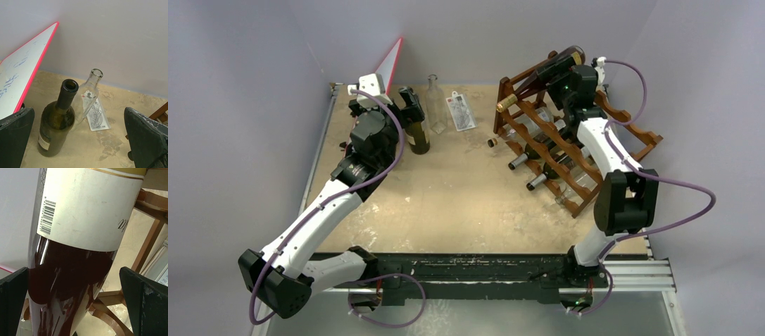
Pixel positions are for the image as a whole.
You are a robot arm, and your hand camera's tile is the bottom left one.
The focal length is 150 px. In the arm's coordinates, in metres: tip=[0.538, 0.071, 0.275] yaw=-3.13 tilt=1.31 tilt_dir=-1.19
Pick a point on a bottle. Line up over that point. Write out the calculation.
Bottle: at (82, 238)
Going straight down, the gripper lands at: (159, 277)
Gap right in the image: about 0.050 m (measured in the arm's xy plane; from this camera angle, the point appears left of the landing spot)
Gap up in the image: about 0.012 m
Image right, in the arm's axes = (cos(yaw), sin(yaw)) = (cos(-3.13), sin(-3.13)) = (-1.000, -0.012)
Image up, in the arm's axes = (-sin(yaw), cos(yaw)) = (0.012, -1.000)
Move = gap right * image right + gap up * image up = 0.050 * (-1.000, -0.012) + 0.012 * (0.012, -1.000) = (-0.050, -0.013) m
Goal = tip + move = (0.538, 0.071) + (-0.050, -0.013) = (0.488, 0.058) m
Distance to move = sqrt((-0.050)^2 + (-0.013)^2) = 0.052 m
Lined up before the move (within 0.02 m)? 0.052 >= 0.02, so no
